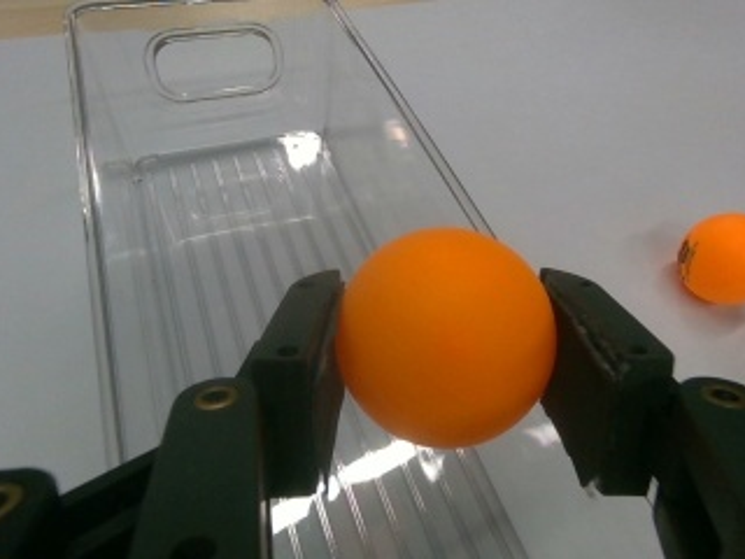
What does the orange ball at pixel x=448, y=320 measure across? Just about 37 millimeters.
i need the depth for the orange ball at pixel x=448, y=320 It's about 80 millimeters away.
